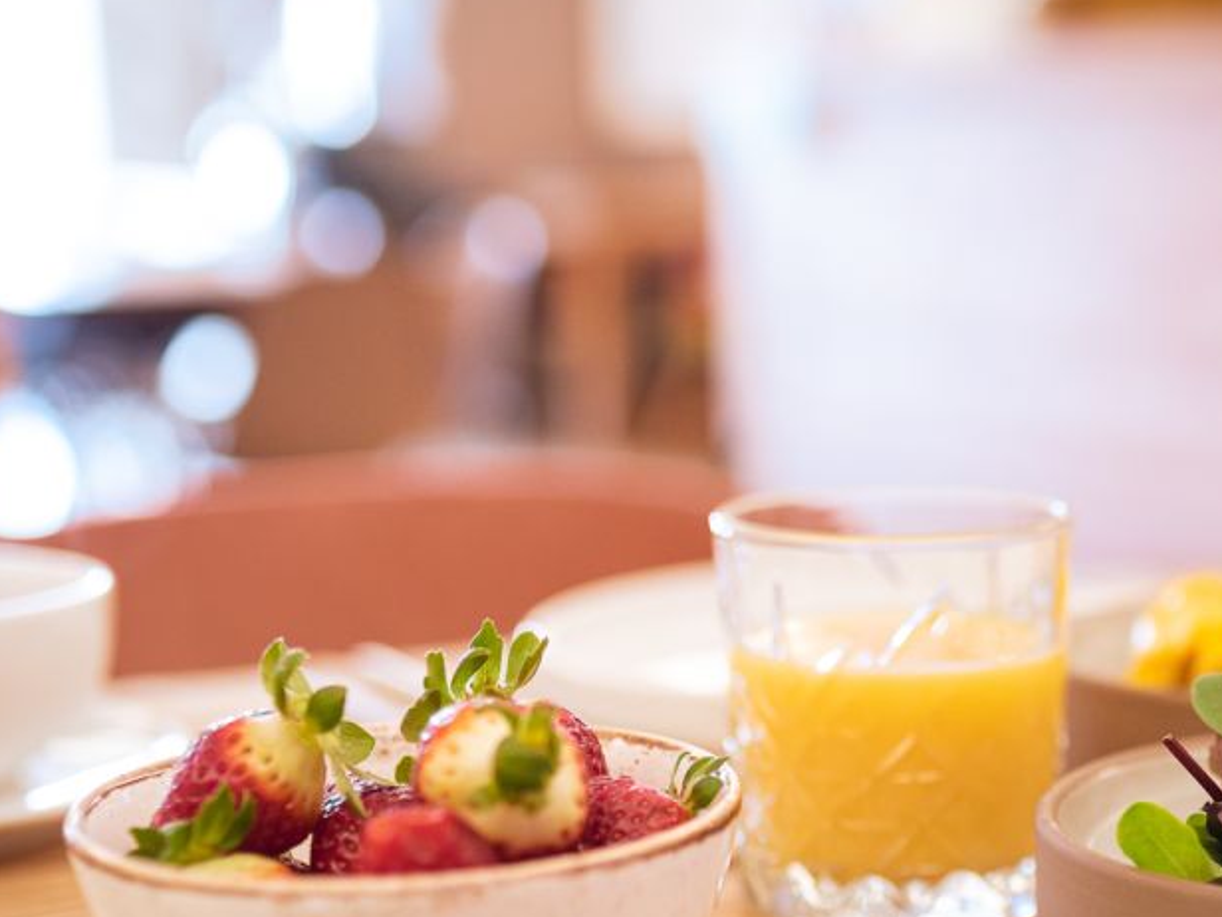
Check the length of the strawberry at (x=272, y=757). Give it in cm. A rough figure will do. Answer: About 5 centimetres
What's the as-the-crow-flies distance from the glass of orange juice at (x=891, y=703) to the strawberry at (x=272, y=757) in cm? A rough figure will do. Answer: About 18 centimetres
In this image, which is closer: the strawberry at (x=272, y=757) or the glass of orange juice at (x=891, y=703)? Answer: The strawberry
